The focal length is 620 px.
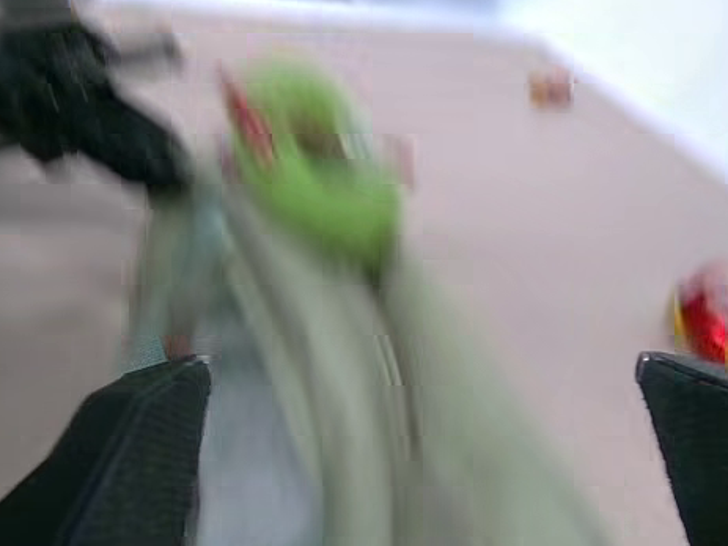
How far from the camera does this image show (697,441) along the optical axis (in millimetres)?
85

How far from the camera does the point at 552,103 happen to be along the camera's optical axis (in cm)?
76.5

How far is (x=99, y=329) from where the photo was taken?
0.350 metres

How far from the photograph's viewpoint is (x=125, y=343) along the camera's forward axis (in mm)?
346

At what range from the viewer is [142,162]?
26.4 centimetres

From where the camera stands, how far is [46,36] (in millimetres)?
277

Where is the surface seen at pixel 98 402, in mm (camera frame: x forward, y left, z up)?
(76, 33, -16)

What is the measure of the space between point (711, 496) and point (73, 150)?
0.276 meters

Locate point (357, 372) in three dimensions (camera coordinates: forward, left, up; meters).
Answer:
(0.221, 0.002, -0.035)

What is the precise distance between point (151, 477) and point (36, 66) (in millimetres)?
255

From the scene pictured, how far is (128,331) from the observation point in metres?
0.353

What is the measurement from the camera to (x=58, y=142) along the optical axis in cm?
28.1

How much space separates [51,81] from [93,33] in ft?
0.107

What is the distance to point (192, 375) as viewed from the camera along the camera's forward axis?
0.097 m

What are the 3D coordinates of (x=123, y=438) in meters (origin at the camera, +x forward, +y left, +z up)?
(0.069, 0.027, -0.018)
